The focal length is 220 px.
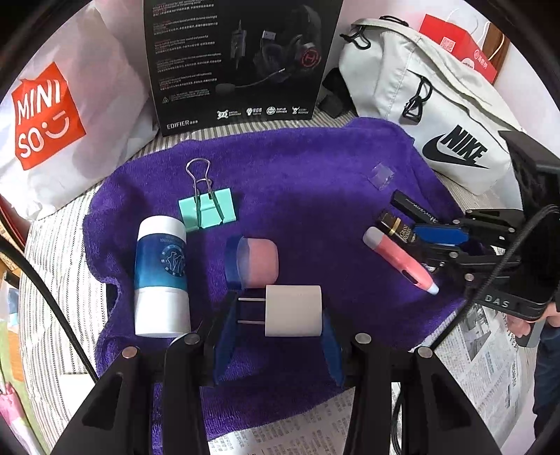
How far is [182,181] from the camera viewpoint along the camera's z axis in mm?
172

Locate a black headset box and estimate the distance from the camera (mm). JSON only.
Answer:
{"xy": [237, 60], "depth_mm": 167}

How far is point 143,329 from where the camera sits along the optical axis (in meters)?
0.09

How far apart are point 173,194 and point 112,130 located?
105 mm

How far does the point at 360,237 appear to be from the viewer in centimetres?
17.6

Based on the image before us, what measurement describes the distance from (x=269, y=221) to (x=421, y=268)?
138 millimetres

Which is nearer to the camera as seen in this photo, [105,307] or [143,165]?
[105,307]

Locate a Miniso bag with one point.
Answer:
(48,115)

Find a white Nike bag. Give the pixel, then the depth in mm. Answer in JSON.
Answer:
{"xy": [437, 112], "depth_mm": 181}

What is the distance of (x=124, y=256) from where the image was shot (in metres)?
0.12

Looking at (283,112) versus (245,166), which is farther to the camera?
(283,112)

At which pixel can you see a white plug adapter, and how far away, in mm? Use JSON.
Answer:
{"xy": [293, 309], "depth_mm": 101}

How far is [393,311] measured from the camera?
0.484ft

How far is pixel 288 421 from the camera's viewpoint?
0.351 feet

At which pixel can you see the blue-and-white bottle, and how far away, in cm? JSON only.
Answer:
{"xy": [160, 277], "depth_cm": 10.9}

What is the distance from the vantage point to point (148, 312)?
0.320ft

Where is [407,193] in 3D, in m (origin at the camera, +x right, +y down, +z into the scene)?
(0.154, -0.059, 0.214)

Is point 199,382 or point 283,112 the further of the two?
point 283,112

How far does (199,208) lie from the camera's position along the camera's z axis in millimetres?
154

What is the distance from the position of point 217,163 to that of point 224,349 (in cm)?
15.6

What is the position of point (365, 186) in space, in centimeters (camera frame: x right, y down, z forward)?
(9.4, -6.0, 20.8)

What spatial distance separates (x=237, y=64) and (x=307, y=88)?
0.10 metres

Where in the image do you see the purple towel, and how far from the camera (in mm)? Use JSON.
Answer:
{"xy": [297, 175], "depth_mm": 202}
